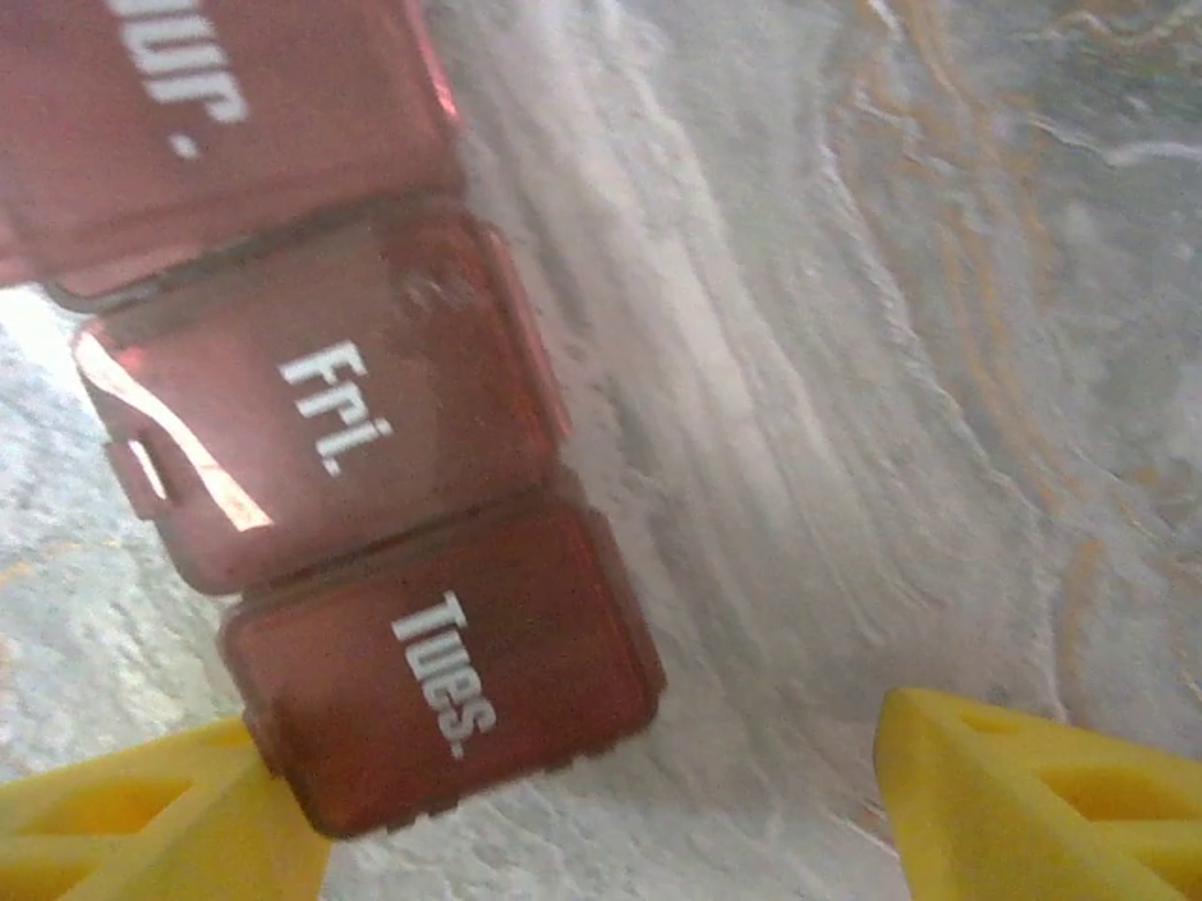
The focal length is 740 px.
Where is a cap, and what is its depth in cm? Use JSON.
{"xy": [340, 393], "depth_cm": 6.5}
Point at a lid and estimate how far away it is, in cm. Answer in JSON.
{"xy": [173, 130], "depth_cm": 5.8}
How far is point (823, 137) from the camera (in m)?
0.09
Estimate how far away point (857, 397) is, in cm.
9.3
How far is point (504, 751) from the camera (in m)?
0.07
